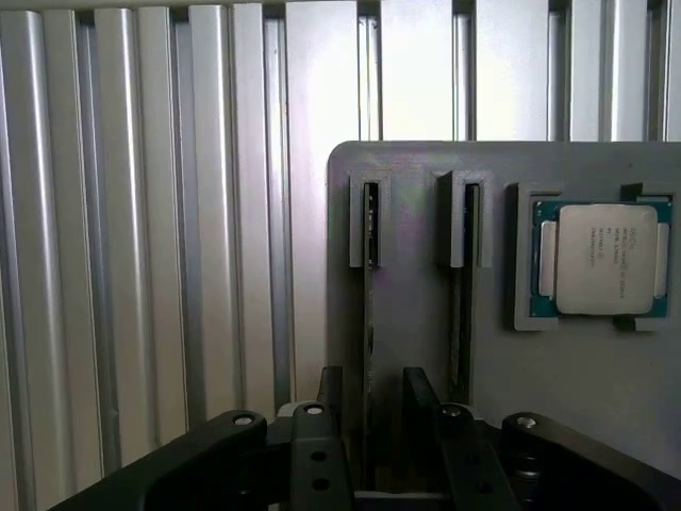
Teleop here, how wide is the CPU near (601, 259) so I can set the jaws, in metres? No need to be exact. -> 0.05m.
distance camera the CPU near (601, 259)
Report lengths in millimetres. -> 158mm.
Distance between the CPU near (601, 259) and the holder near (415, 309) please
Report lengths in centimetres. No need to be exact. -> 7cm.
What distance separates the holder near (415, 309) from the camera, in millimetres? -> 174mm.
